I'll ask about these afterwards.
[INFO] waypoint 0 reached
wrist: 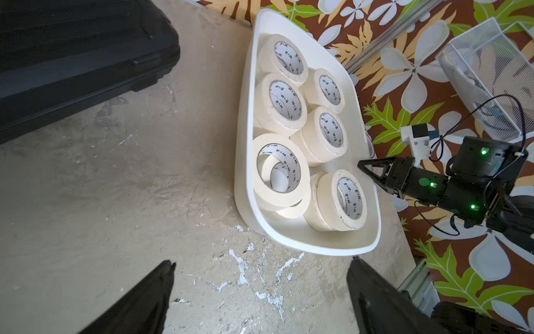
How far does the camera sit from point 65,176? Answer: 0.211 m
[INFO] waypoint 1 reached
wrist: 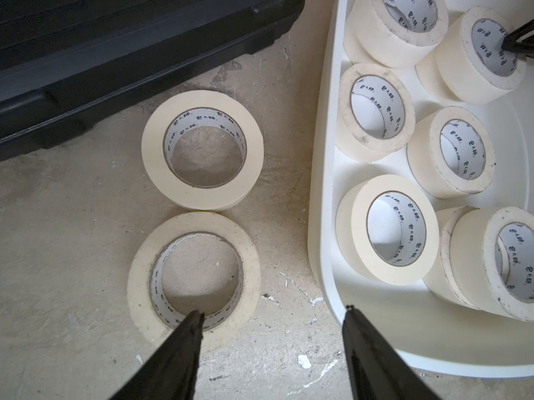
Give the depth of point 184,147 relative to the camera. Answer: 0.258 m
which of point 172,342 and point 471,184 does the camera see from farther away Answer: point 471,184
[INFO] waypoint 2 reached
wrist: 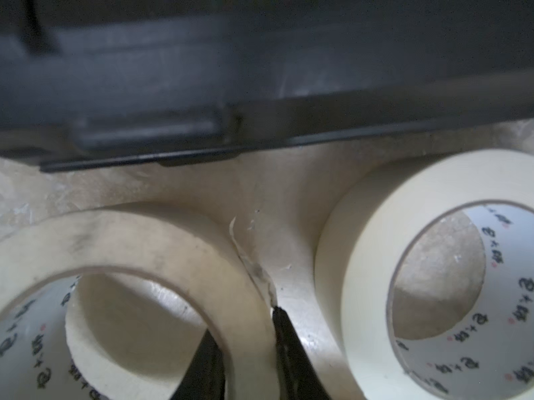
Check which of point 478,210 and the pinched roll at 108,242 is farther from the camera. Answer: point 478,210
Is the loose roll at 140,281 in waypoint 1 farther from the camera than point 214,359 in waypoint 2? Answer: yes
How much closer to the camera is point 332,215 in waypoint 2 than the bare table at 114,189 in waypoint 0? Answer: 0.111 m
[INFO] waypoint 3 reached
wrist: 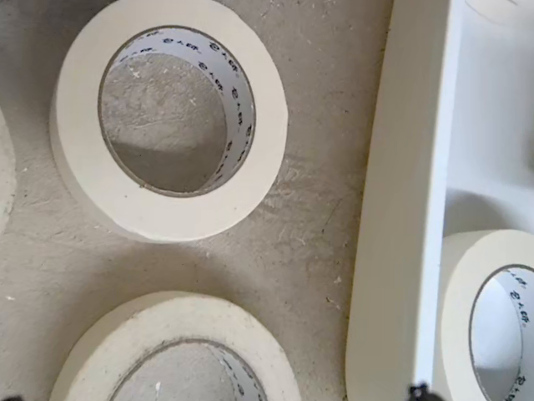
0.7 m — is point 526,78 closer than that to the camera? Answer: yes
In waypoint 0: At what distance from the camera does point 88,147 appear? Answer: 0.230 m
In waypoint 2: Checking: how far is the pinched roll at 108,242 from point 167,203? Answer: 0.053 m
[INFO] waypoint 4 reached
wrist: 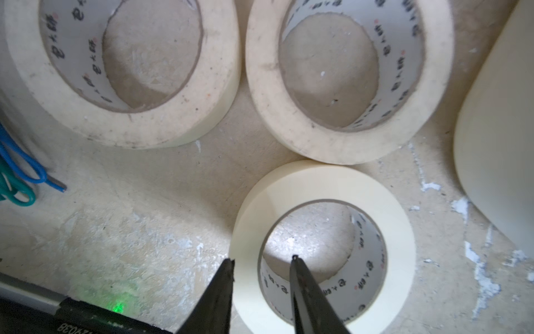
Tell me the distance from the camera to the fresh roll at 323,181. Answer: 0.109 m
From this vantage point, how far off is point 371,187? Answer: 0.110 m
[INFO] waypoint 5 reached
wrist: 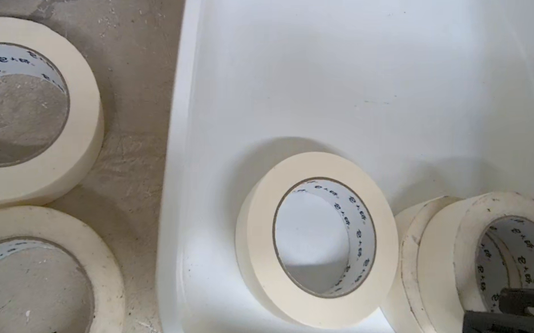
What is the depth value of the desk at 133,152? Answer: 0.285 m
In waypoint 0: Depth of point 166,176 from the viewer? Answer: 0.272 m
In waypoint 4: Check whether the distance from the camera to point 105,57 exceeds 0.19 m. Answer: no
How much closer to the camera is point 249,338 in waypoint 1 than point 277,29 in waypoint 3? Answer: 0.096 m
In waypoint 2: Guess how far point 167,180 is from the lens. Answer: 0.117 m
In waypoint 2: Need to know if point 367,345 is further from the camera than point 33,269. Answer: yes
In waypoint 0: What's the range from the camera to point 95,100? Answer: 0.229 m
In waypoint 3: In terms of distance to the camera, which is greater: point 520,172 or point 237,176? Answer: point 520,172
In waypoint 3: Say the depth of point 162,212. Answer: 0.259 m
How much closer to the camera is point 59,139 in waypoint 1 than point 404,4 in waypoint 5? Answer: 0.190 m
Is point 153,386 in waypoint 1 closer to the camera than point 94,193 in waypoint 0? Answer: yes
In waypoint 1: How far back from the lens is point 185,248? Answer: 0.241 m
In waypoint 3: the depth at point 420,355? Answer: 0.244 m
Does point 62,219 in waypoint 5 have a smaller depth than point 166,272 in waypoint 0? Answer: no
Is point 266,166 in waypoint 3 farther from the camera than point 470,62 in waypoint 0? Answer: no
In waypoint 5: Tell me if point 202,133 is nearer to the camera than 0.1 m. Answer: no
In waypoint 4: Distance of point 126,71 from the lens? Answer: 0.130 m
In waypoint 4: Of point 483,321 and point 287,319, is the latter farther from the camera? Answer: no
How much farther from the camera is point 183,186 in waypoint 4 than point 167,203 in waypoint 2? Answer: 0.024 m
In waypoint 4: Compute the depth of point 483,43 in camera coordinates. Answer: 0.138 m
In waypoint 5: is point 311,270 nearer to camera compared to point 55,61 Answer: no
